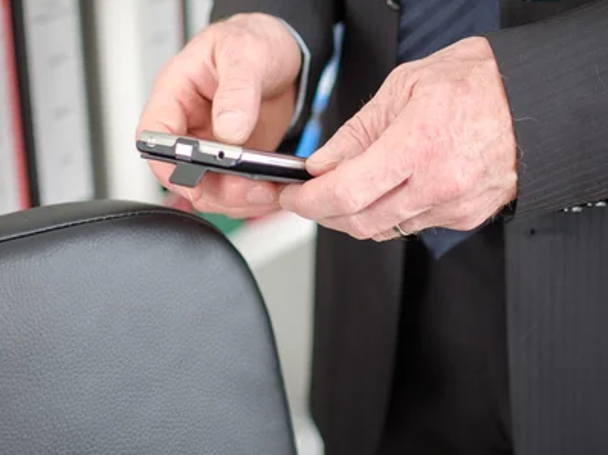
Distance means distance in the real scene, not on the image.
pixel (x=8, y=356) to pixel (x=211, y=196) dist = 27 cm.
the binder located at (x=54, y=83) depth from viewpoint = 169 cm.
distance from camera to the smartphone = 120 cm.
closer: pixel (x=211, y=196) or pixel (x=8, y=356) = Pixel (x=8, y=356).
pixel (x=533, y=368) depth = 141 cm.
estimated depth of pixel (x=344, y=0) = 152 cm.
